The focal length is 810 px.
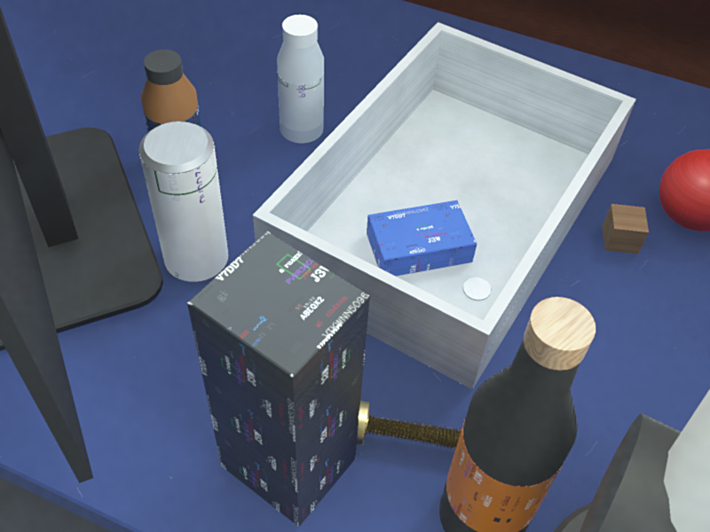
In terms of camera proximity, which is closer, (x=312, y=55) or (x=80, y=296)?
(x=80, y=296)

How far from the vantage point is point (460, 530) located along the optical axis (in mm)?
525

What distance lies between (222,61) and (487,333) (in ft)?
1.490

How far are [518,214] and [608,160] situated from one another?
0.105m

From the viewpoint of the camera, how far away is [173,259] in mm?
649

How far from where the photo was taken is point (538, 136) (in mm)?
796

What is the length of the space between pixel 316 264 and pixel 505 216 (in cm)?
33.2

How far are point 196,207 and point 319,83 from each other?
20.1 centimetres

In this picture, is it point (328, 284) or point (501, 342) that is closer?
point (328, 284)

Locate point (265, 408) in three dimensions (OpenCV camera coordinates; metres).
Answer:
(-0.049, 0.078, 0.444)

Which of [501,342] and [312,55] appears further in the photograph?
[312,55]

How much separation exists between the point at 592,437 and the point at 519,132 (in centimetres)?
32.6

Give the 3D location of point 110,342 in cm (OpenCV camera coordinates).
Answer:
(-19.0, 6.0, 63.3)

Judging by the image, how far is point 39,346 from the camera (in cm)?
40.3

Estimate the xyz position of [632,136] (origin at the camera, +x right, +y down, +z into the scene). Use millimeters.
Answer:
(274, -128, 805)

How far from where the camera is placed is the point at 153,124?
0.693 m

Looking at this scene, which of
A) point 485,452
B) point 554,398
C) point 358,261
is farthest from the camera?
point 358,261

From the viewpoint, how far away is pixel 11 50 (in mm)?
534

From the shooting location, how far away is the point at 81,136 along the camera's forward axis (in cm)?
76.1

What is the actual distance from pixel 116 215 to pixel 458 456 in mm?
378

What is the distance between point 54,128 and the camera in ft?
2.561

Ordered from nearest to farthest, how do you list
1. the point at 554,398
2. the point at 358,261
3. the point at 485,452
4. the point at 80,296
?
the point at 554,398 → the point at 485,452 → the point at 358,261 → the point at 80,296

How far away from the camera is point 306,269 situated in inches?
17.11
